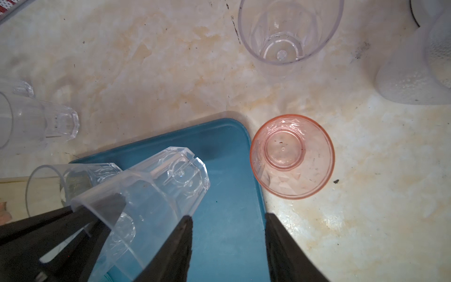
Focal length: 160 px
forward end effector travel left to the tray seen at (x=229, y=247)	3.3 in
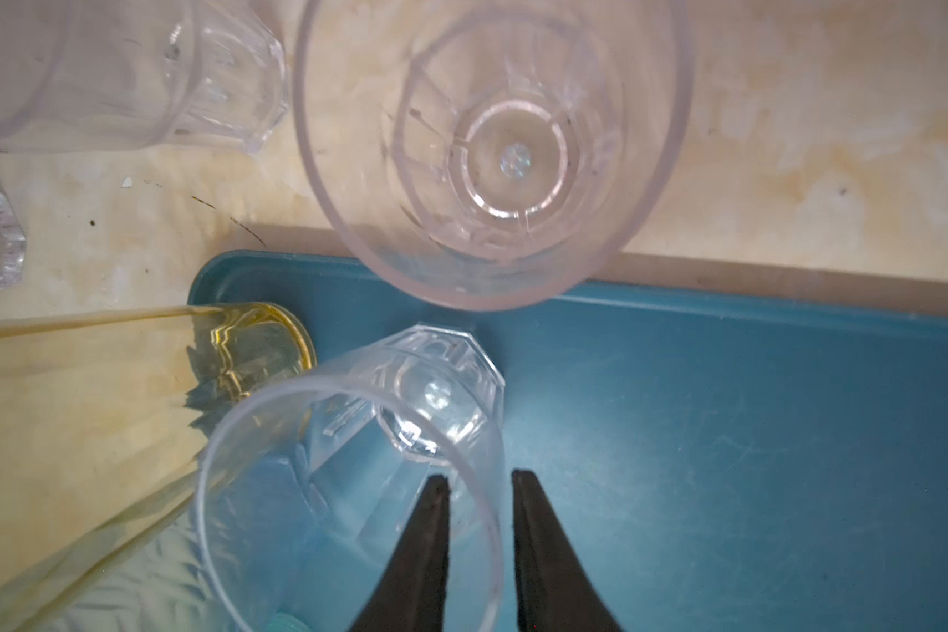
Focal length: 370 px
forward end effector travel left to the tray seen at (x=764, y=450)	2.1 in
